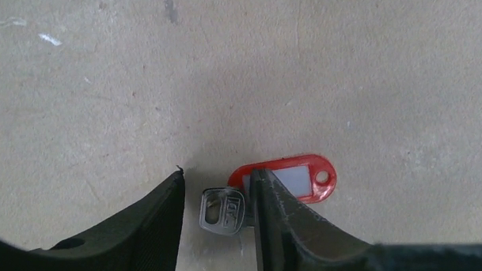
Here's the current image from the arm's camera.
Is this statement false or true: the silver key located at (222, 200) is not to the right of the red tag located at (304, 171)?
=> true
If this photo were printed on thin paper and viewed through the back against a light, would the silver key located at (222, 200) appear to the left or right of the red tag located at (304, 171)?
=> right
